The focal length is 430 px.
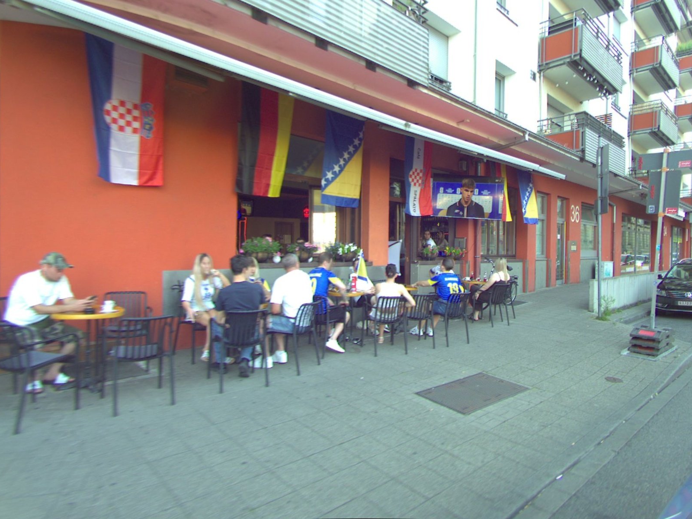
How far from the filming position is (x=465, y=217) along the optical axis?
10386 mm

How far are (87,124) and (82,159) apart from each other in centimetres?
41

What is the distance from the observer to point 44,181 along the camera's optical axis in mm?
5122

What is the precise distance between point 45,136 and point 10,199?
78cm

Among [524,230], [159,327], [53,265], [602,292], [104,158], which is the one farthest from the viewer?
[524,230]

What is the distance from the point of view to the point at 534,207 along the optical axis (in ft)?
38.4

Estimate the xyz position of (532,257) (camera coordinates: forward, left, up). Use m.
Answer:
(12.67, -5.62, 0.07)

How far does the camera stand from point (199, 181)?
5.95 meters

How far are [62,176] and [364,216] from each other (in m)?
4.86

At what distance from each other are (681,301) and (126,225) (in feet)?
39.9

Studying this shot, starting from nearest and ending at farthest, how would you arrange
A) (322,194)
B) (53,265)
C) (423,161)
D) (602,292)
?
(53,265), (322,194), (423,161), (602,292)

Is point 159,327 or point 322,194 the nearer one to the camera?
point 159,327

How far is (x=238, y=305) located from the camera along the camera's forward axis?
4315 millimetres

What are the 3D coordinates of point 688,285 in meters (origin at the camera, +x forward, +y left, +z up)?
(10.25, -8.49, -0.61)

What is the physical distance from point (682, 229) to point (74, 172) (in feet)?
116

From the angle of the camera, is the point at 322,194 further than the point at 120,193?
Yes

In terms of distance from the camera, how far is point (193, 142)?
5.90 m

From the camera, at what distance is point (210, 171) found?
607 centimetres

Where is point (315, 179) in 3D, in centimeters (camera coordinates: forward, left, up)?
(753, 52, 135)

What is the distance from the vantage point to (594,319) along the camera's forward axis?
337 inches

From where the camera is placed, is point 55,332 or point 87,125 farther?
point 87,125

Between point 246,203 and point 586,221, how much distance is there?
502 inches

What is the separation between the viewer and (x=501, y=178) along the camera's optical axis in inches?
384
